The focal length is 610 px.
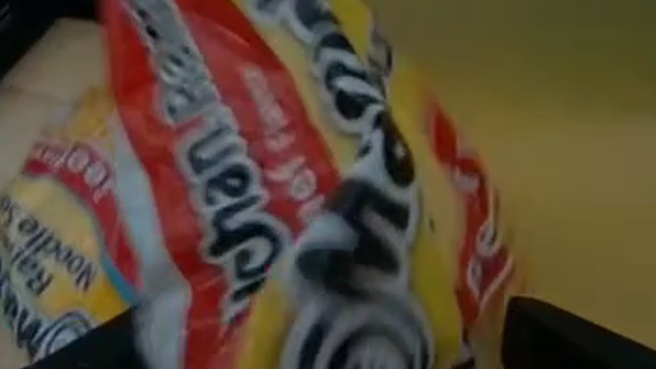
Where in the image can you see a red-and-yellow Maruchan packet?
[313,231]

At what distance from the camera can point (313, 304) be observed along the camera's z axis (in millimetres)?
71

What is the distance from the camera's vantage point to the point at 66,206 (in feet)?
0.611

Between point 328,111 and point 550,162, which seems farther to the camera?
point 550,162

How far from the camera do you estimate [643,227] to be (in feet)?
0.564

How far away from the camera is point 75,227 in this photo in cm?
18.1

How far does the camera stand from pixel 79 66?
32.6cm

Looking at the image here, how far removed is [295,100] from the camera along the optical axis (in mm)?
90

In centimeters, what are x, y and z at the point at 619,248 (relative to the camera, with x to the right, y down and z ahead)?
(8.0, 1.8, 17.0)

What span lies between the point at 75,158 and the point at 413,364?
15.5 cm

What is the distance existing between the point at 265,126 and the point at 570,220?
0.392ft

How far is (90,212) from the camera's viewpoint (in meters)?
0.182

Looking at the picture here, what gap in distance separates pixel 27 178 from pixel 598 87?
189mm

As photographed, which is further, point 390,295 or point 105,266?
point 105,266

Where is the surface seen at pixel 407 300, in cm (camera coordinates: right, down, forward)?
(1.0, 1.5, 7.7)

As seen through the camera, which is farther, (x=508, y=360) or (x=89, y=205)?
(x=89, y=205)

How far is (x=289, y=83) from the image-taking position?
0.302 ft
